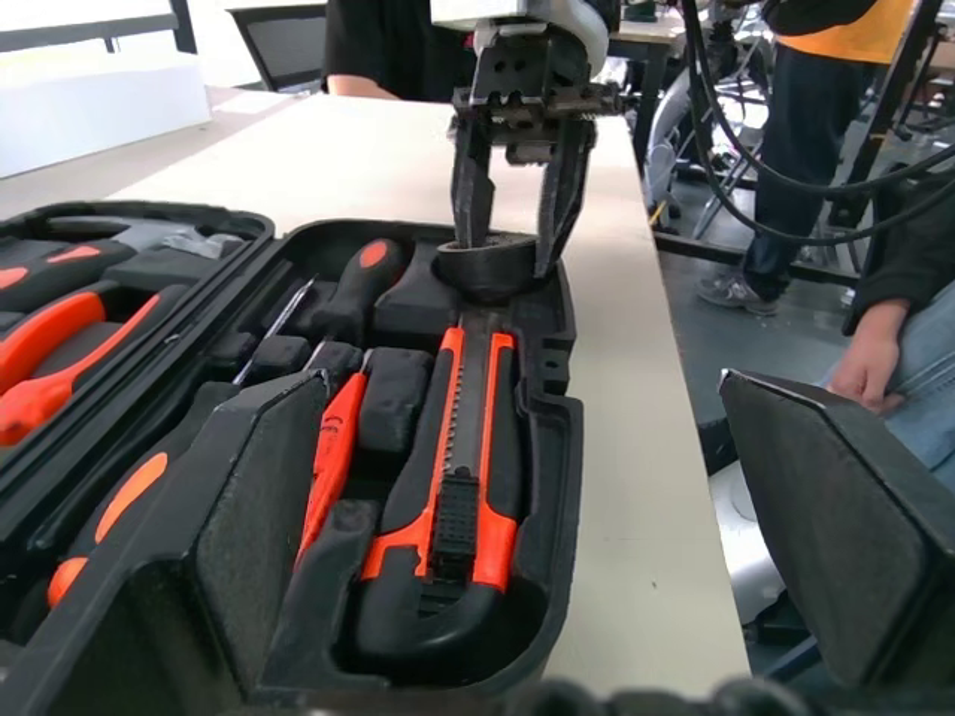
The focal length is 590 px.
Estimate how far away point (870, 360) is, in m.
0.766
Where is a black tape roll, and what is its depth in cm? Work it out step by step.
Position in the image: (500, 270)
Opposite edges: (433, 267), (533, 267)
Size in pixels = 533 - 433 = 100 px
Actual size ≈ 4.8 cm
Depth = focal length * actual size / size in pixels = 590 * 4.8 / 100 = 28.3 cm
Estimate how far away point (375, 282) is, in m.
0.266
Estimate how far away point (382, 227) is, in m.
0.309
